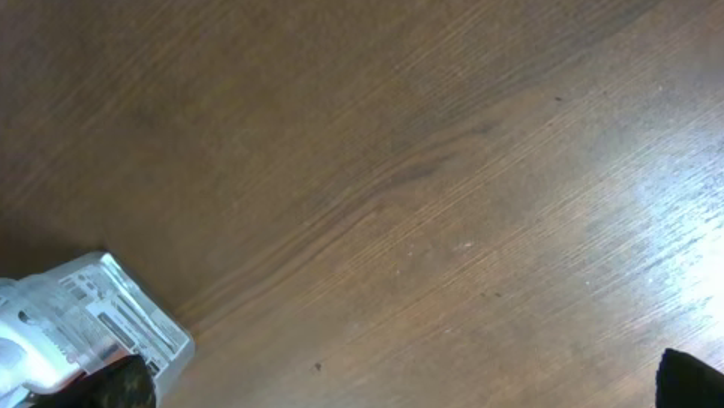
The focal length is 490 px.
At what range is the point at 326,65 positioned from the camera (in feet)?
1.100

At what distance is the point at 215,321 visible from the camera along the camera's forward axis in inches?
15.46

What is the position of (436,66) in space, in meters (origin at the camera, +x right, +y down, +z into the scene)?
(0.051, -0.093, 0.327)

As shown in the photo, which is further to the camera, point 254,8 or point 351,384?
point 351,384

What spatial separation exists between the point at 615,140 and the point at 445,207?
0.409ft

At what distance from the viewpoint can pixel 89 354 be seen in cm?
32.3

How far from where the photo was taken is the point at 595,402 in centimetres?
37.0

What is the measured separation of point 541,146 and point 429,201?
3.42 inches

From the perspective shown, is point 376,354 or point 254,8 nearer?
point 254,8

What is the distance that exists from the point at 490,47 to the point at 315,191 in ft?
0.515

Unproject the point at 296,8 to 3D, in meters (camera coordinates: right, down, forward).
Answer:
(-0.044, -0.132, 0.329)

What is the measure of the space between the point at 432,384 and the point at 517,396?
0.223 ft

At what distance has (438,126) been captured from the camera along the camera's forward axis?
0.336 m

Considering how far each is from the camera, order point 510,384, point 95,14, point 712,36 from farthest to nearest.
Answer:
point 510,384 → point 95,14 → point 712,36

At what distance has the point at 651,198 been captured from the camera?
330 millimetres

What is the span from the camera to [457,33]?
32.0 cm

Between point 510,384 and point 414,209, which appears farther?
point 510,384

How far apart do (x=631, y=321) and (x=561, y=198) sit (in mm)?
111

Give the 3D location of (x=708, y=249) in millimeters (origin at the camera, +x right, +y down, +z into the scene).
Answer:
(248, 33, 333)

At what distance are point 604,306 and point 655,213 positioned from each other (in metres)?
0.077

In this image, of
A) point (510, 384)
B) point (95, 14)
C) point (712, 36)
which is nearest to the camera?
point (712, 36)

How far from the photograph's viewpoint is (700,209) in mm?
327

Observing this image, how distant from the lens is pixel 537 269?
35.1 cm
